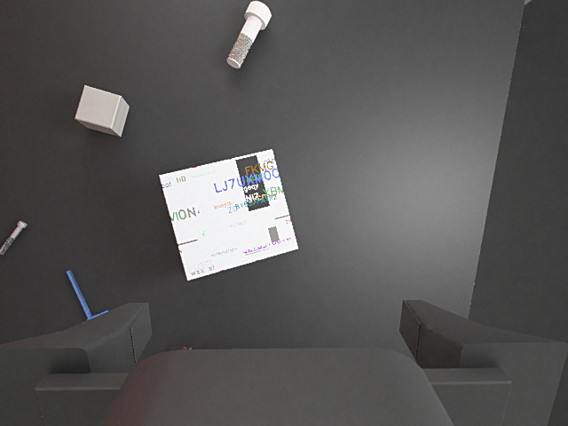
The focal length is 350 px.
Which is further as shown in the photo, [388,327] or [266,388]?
[388,327]

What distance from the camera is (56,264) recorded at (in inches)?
16.75

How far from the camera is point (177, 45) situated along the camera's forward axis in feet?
1.50

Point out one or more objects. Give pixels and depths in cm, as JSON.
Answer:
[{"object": "box", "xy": [228, 213], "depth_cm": 38.8}, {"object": "block", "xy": [102, 111], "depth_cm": 40.2}, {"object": "bolt", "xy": [12, 236], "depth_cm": 41.1}, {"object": "hex key", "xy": [82, 298], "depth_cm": 42.5}]

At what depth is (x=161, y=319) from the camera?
44.6 centimetres

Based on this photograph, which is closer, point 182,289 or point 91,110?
point 91,110

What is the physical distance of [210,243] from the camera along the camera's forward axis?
0.38 metres

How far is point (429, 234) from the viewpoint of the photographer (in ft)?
1.69

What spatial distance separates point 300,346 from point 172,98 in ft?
1.22

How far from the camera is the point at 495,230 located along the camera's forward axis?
1566 mm

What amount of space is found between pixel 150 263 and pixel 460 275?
0.44m

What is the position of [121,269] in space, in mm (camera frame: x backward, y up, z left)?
(-439, -71, 204)

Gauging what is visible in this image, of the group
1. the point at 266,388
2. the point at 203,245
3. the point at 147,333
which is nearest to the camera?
the point at 266,388

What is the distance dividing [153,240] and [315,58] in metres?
0.33

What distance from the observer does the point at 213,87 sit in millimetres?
465

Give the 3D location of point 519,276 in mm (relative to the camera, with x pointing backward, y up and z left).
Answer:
(-1582, -287, -1067)

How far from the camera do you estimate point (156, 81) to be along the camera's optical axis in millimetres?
452

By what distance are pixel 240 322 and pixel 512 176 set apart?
1603 mm
